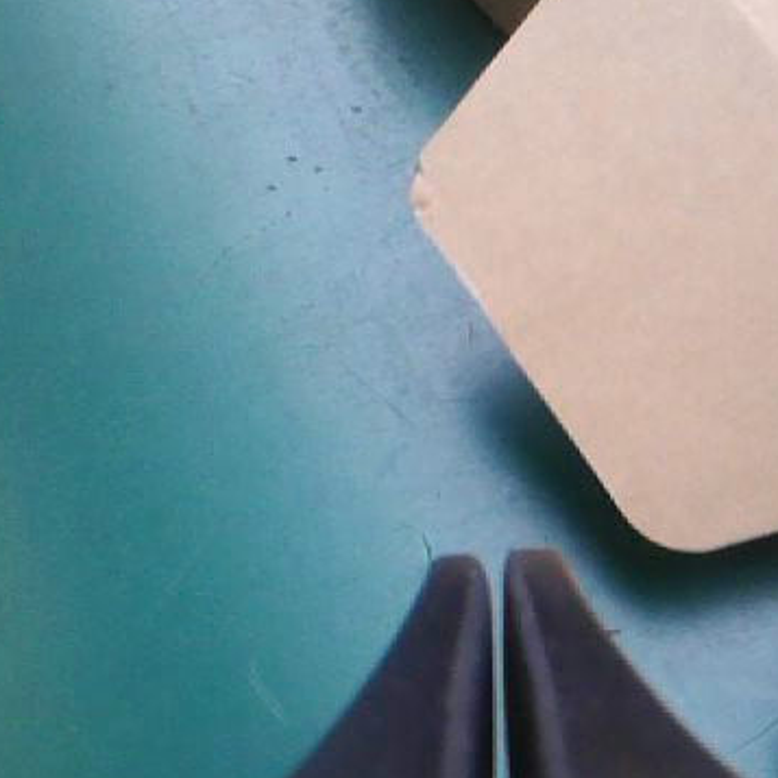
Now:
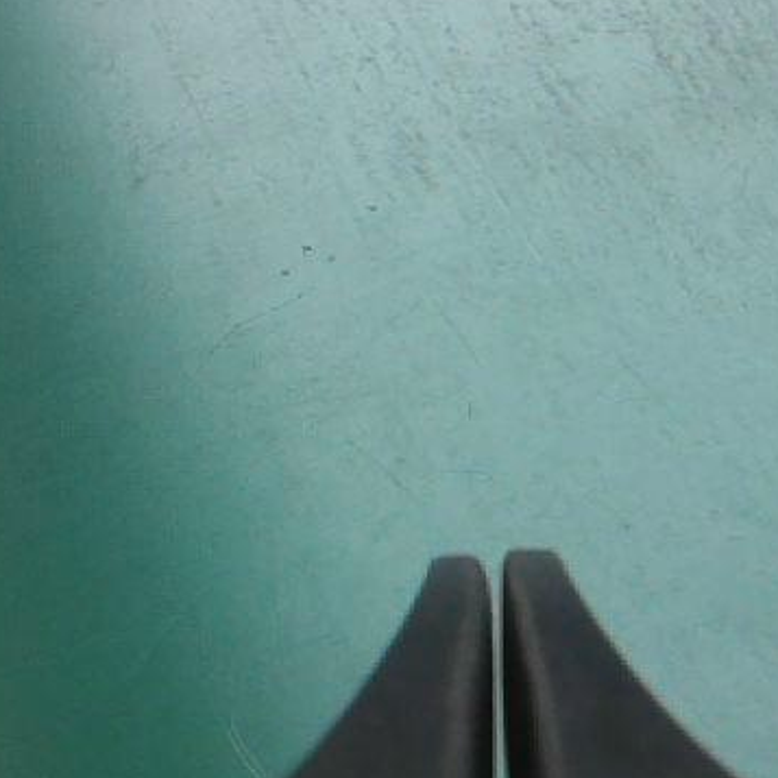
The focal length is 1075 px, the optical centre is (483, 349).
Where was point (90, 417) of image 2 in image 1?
[85, 354]
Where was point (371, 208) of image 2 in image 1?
[356, 109]
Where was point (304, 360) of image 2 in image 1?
[297, 285]
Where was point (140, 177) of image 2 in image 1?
[111, 82]
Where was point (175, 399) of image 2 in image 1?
[170, 332]
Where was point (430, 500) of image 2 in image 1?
[433, 431]
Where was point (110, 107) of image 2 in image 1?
[70, 0]
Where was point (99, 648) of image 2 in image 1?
[118, 594]
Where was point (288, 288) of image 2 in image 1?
[276, 205]
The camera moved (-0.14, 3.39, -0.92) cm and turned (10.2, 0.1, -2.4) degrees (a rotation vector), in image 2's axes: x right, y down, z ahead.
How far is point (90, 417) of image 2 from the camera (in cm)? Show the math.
In image 1: (85, 354)
Lens distortion: small
With the camera's turn undone = (85, 354) rotated by (-10.2, -0.1, 2.4) degrees = (73, 530)
Shift in y = 530 - 417 = 113 px
Pixels from centre = 530 - 349 = 181 px
Depth = (focal length · move down - pixels from centre · move ahead) / shift = (1075 · 3.39 - 181 · (-0.92)) / 113 = (3644.25 - (-166.52)) / 113 = 3810.77 / 113 = 33.7 cm
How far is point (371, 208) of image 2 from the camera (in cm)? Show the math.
In image 1: (356, 109)
Lens distortion: small
With the camera's turn undone = (356, 109) rotated by (-10.2, -0.1, 2.4) degrees = (363, 299)
Shift in y = 299 - 208 = 91 px
Pixels from centre = 299 - 349 = -50 px
Depth = (focal length · move down - pixels from centre · move ahead) / shift = (1075 · 3.39 - (-50) · (-0.92)) / 91 = (3644.25 - 46) / 91 = 3598.25 / 91 = 39.5 cm
